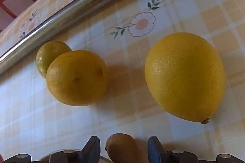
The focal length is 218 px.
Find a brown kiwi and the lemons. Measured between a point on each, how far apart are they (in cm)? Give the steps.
Brown kiwi: at (122, 148), depth ≈ 16.8 cm
Lemons: at (185, 76), depth ≈ 12.4 cm
Difference in the image plane ≈ 6.6 cm
Depth difference = 16.8 - 12.4 = 4.4 cm
Distance = √(difference in the image plane² + depth difference²) = √(6.6² + 4.4²) = 7.9 cm
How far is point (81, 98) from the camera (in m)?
0.190
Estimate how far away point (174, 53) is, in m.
0.129
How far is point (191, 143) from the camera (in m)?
0.158
